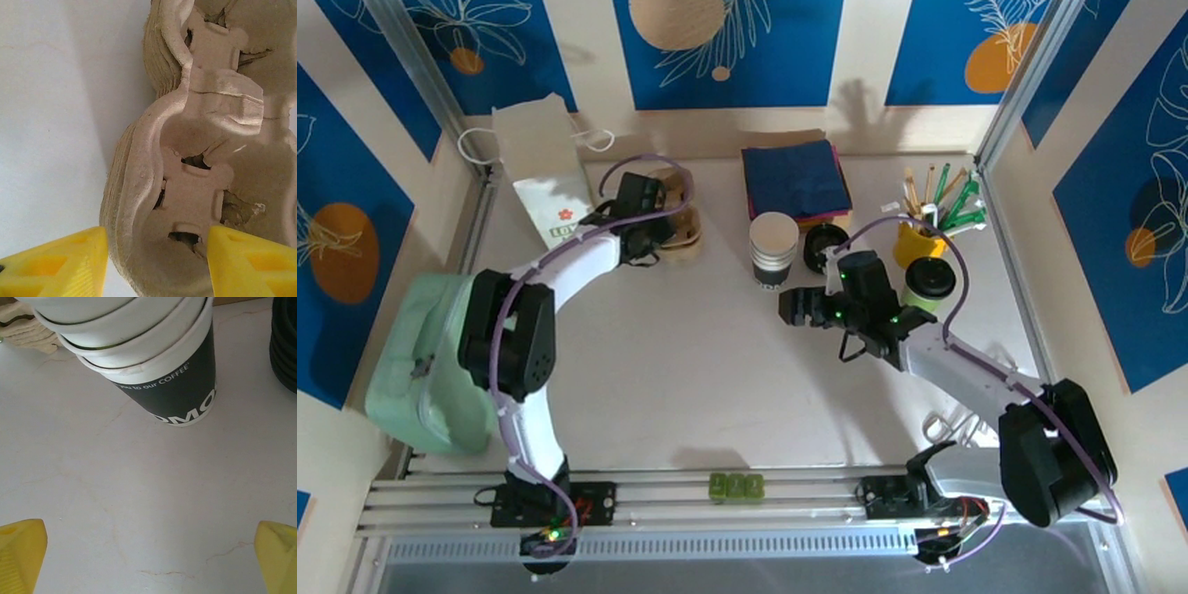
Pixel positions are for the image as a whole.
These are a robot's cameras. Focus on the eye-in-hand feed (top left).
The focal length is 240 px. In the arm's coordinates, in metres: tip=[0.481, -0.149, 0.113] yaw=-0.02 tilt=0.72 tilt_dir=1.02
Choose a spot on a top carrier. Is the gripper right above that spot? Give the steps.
Top carrier: pixel (215, 154)
Going straight down, the gripper lands at: (146, 233)
Offset right in the image ~ 0.058 m
Offset up in the image ~ 0.040 m
Image right, in the arm's axes = (cos(yaw), sin(yaw)) = (cos(-0.02), sin(-0.02)) = (1.000, -0.020)
Image up, in the arm's axes = (-sin(yaw), cos(yaw)) = (0.020, 1.000)
Move = offset right * image right + offset up * image up = 0.058 * (1.000, -0.020) + 0.040 * (0.020, 1.000) = (0.059, 0.039) m
Goal = tip + move = (0.481, -0.149) + (0.059, 0.039) = (0.540, -0.110) m
Length of the move = sqrt(0.059**2 + 0.039**2) = 0.071 m
Lined up (within 0.02 m)? 0.071 >= 0.02, so no
